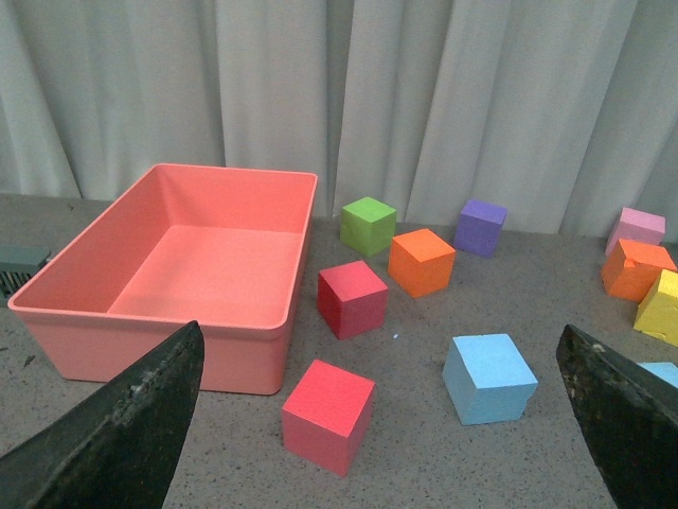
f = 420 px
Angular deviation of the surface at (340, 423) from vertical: 86°
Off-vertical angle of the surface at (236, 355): 8°
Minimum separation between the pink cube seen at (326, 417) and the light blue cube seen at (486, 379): 8.7 cm
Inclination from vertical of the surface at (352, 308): 3°
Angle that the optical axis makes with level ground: 32°
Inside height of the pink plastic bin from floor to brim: 10.0 cm
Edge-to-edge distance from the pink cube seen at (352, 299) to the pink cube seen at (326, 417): 9.1 cm
